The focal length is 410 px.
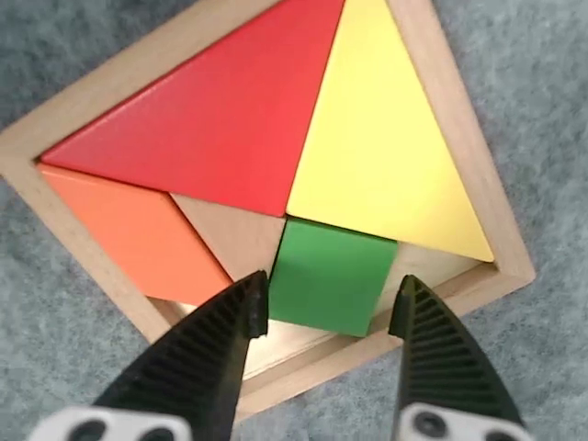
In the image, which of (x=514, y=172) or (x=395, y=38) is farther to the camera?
(x=514, y=172)

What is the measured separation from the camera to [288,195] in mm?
128

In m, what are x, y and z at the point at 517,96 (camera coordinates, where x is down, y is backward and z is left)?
(-0.038, -0.128, -0.066)

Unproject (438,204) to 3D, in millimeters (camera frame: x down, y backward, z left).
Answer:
(-5, -132, -43)

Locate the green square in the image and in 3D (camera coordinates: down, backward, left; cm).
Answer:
(331, 276), at (1.8, -13.7, -0.9)

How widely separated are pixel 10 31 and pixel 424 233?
13.7 centimetres

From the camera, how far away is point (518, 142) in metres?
0.13

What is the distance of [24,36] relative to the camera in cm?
11.6

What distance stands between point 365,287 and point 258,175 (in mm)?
52

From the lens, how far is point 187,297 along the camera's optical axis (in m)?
0.14

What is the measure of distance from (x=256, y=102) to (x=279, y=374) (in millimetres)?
100

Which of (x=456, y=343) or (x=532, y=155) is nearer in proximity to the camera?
(x=456, y=343)

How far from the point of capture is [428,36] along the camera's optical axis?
0.11 metres

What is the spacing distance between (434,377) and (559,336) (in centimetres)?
10.5

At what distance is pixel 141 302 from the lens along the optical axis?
0.454 ft

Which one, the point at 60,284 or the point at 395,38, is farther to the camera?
the point at 60,284

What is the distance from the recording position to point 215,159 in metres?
0.12

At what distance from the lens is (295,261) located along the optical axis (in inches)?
5.30
